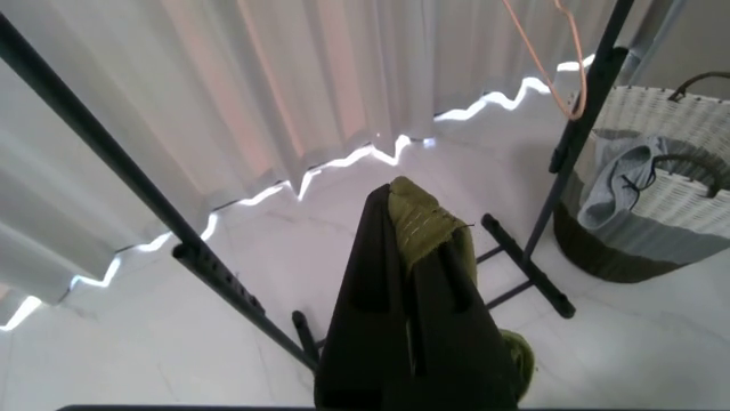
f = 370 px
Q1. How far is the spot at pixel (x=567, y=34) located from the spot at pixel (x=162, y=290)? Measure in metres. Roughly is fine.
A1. About 1.78 m.

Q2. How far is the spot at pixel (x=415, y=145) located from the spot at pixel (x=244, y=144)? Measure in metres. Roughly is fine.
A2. About 0.68 m.

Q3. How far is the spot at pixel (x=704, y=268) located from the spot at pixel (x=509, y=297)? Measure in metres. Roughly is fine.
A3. About 0.58 m.

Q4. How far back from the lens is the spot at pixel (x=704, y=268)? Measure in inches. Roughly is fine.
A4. About 43 in.

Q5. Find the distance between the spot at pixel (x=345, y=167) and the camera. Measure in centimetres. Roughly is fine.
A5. About 152 cm.

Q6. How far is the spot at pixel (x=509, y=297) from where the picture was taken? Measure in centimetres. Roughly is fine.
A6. About 112 cm.

